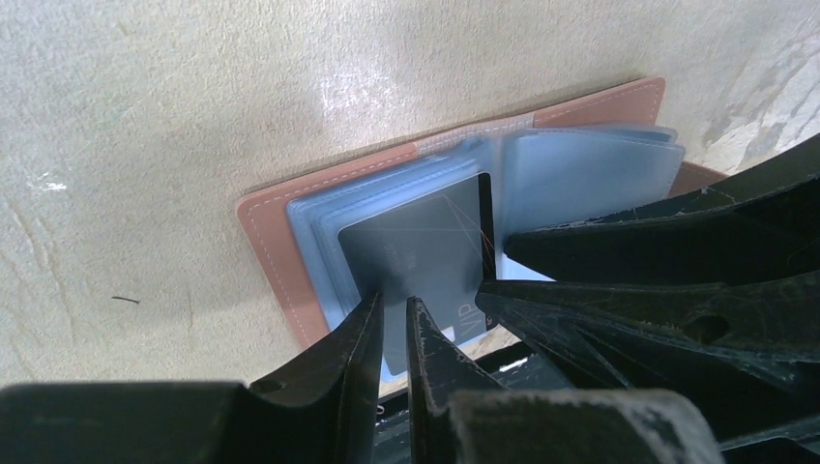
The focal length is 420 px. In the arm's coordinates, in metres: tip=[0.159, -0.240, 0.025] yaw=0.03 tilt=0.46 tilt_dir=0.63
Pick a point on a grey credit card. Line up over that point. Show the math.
Grey credit card: pixel (417, 250)
Going straight down, the gripper lands at: (377, 272)
Offset right in the picture ≈ 0.011 m
Offset up in the picture ≈ 0.017 m
Picture right, in the arm's axes = (cos(yaw), sin(yaw)) = (cos(0.03), sin(0.03)) = (1.000, 0.030)
Picture up, in the arm's axes = (-sin(yaw), cos(yaw)) = (-0.030, 1.000)
Move = offset right · picture right + offset up · picture up = 0.011 · (1.000, 0.030) + 0.017 · (-0.030, 1.000) = (0.010, 0.017) m
Goal = tip + move = (0.159, -0.240) + (0.010, 0.017) = (0.169, -0.223) m
Distance to move = √(0.010² + 0.017²) = 0.01972 m
Lined up already (within 0.02 m)? 0.01972 < 0.02, so yes
